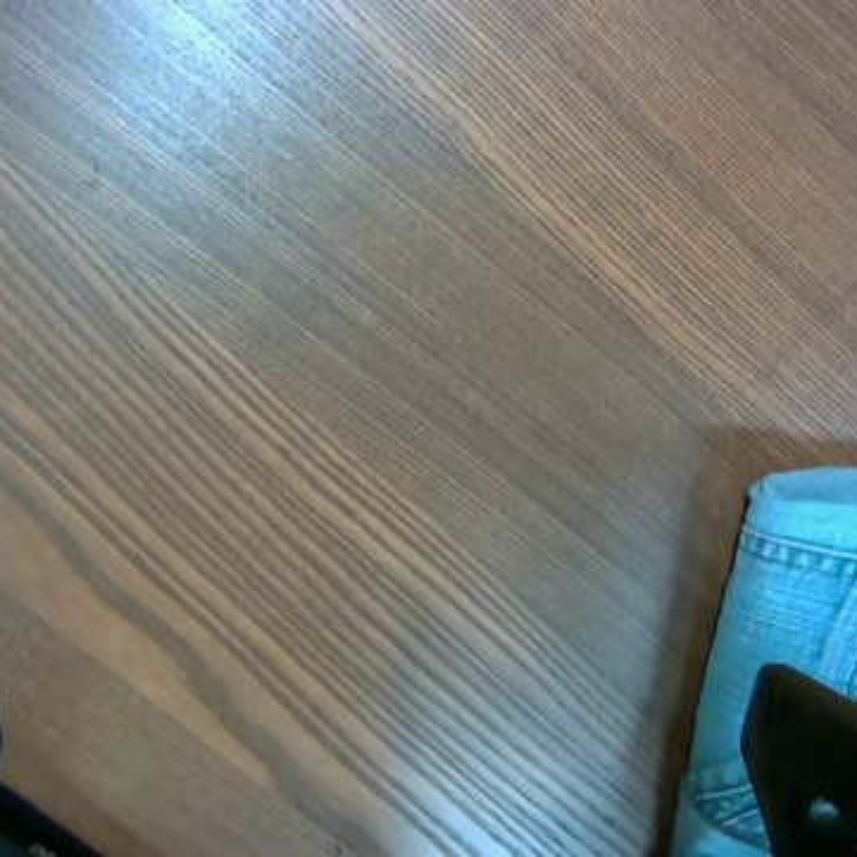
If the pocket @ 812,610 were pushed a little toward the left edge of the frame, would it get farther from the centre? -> No
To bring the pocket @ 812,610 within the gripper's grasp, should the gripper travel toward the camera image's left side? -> No
